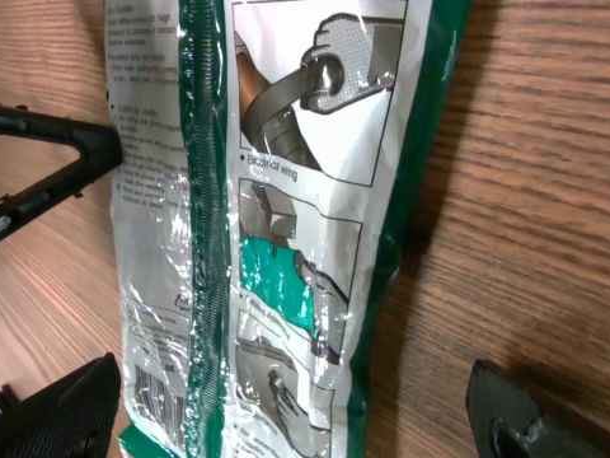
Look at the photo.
Seen from the camera, the packet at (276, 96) lies at a depth of 10 centimeters.
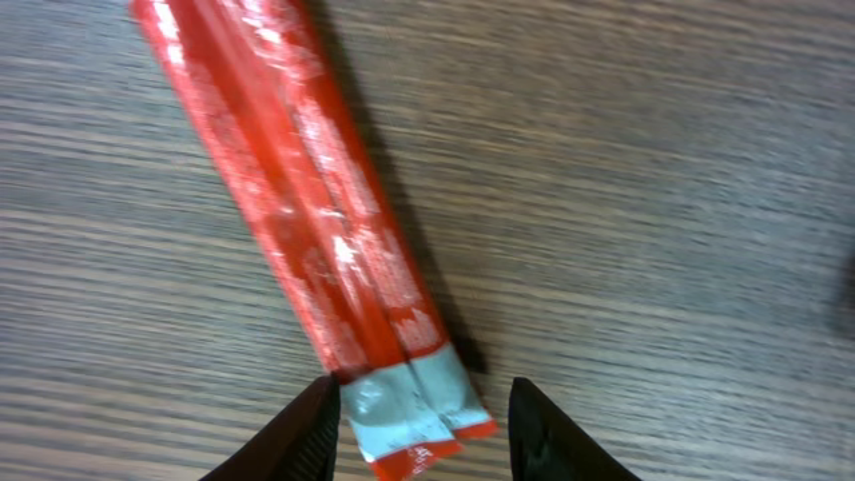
Seen from the camera, the red packet at (235, 47) lies at a depth of 8 centimeters.
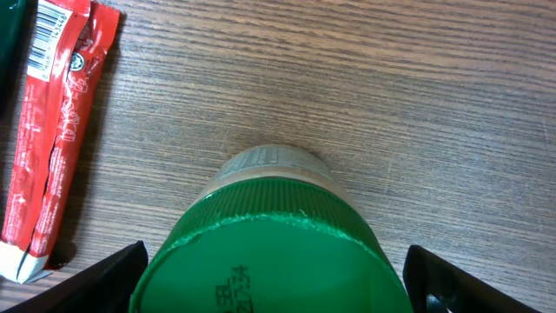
Seen from the camera, the barcode lies at a depth of 12 centimeters.
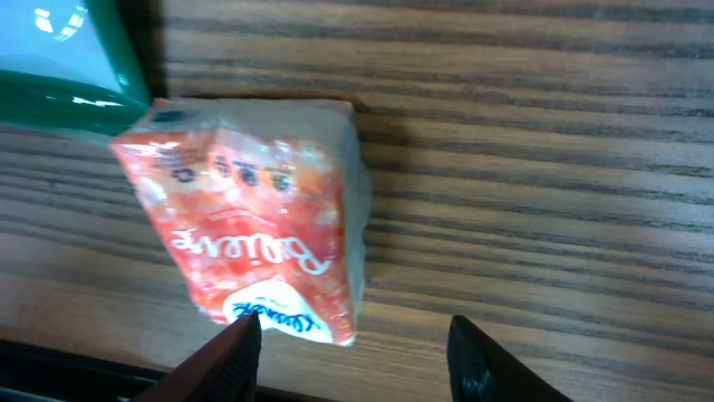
Seen from the camera, the packet at (247, 172) lies at a depth of 8 centimeters.
